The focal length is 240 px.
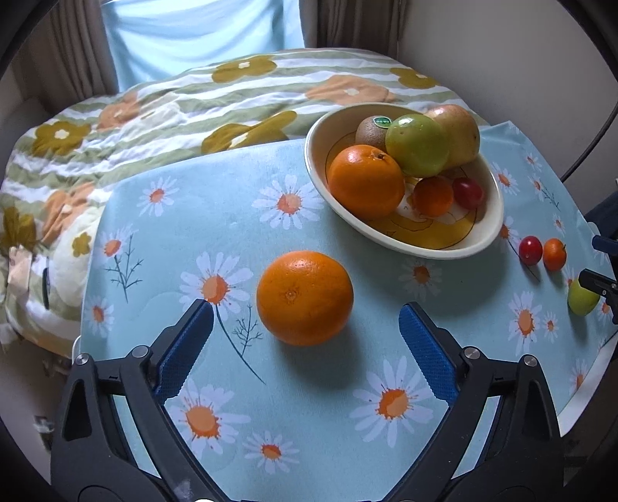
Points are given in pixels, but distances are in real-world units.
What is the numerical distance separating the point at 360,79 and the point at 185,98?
619 mm

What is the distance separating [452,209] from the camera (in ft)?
0.642

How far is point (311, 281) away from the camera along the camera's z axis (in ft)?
0.405

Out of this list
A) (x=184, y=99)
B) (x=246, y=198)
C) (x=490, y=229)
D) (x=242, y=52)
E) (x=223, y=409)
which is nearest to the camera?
(x=223, y=409)

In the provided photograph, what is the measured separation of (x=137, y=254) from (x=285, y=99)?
0.623 metres

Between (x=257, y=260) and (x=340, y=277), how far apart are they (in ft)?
0.246

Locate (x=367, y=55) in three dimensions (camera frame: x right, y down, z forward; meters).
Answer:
(0.297, -0.893, 0.900)

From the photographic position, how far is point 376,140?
196 millimetres

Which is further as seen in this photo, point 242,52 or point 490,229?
point 242,52

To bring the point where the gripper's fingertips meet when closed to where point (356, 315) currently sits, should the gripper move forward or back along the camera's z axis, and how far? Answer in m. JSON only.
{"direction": "forward", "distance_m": 0.027}

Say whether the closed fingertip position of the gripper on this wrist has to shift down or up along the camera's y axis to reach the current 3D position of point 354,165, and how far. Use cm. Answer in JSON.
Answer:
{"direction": "up", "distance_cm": 8.2}

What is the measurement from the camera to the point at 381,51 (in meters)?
1.041

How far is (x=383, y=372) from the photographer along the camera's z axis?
0.136 m

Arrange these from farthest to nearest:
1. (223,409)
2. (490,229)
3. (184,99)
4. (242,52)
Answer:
(242,52) → (184,99) → (490,229) → (223,409)

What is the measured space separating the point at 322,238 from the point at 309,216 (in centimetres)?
2.3

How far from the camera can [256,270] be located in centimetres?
17.5

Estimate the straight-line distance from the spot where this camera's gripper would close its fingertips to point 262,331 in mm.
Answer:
48

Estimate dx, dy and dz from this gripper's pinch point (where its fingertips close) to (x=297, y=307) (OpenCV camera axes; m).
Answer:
(-0.005, 0.002, -0.012)

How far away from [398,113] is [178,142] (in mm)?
560

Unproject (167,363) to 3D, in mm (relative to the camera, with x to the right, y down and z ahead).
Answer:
(-48, 44, 63)

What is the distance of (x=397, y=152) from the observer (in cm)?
16.3

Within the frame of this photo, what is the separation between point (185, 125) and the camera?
23.03 inches

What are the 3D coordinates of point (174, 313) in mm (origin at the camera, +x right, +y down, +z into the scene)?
(-102, 59, 154)

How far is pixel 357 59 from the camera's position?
2.719 feet

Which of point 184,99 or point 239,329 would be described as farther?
point 184,99

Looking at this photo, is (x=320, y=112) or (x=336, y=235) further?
(x=320, y=112)

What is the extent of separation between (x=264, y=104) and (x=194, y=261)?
1.958ft
